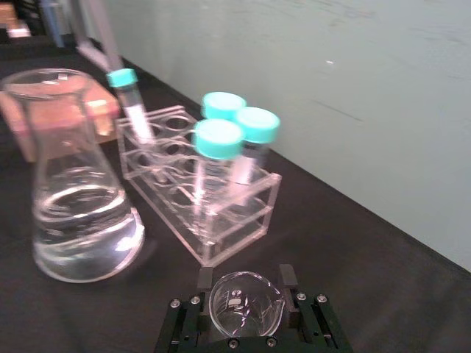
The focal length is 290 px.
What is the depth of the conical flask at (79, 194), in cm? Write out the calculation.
True span ~ 15.6 cm
Endpoints: (56, 69), (95, 280)
Span in pixels = sqrt((95 - 56)**2 + (280 - 69)**2) = 215 px
Depth = focal length * true span / span in pixels = 290 * 15.6 / 215 = 21.0 cm
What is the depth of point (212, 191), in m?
0.222
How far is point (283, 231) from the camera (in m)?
0.298
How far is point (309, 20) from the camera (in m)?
0.575
